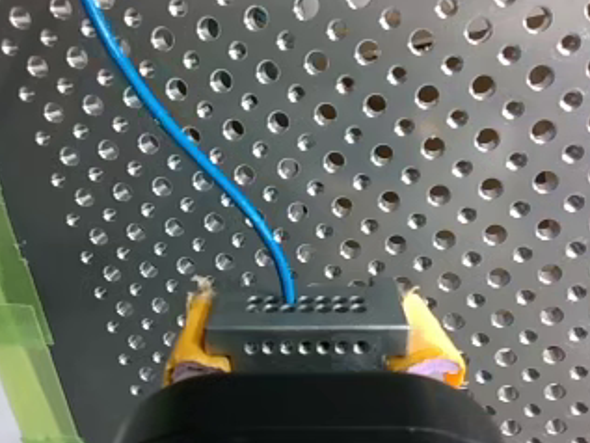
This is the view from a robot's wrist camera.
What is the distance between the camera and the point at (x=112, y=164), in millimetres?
Roughly 255 millimetres.
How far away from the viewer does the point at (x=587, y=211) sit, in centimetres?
I'd say 22.1 centimetres.
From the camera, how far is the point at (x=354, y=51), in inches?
8.5 inches or so.
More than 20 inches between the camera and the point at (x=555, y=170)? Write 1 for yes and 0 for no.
0
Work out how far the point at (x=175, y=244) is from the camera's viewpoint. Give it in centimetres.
26.5 centimetres from the camera.
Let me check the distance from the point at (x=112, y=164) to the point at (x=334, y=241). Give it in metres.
Best guess: 0.106 metres.
